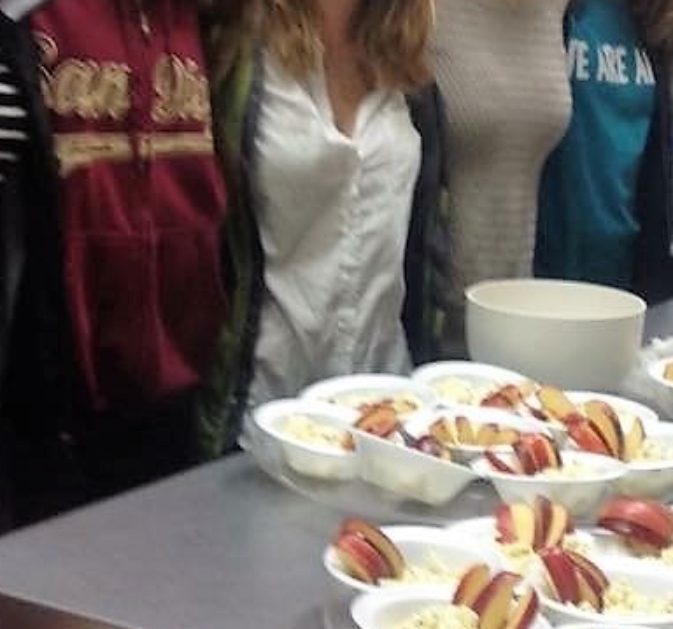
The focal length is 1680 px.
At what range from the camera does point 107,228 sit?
1.84m

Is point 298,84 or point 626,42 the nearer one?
point 298,84

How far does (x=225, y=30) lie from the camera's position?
1987mm

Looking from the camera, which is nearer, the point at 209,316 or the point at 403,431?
the point at 403,431

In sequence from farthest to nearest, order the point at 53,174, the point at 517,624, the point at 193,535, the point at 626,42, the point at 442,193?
the point at 626,42
the point at 442,193
the point at 53,174
the point at 193,535
the point at 517,624

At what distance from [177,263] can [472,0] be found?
25.0 inches

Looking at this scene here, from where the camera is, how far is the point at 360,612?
45.6 inches

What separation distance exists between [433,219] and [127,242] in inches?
17.0

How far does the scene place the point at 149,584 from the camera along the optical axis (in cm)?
129

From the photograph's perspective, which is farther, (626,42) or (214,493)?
(626,42)

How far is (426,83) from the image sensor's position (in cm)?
209

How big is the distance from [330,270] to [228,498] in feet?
1.70

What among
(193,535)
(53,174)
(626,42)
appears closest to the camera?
(193,535)

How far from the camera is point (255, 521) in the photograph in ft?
4.70

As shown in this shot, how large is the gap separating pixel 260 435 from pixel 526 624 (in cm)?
45

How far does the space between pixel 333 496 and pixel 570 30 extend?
1.20m

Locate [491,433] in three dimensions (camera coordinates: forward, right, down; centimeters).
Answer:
(150, 14, 11)

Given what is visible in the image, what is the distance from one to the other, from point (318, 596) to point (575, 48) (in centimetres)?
138

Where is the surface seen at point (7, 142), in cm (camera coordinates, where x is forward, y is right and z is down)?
(167, -33, -17)

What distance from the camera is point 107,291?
186 cm

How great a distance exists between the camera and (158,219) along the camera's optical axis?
6.12 ft

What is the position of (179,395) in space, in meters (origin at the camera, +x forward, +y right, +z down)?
(1.98, -0.18, 0.09)

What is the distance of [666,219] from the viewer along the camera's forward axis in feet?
8.58
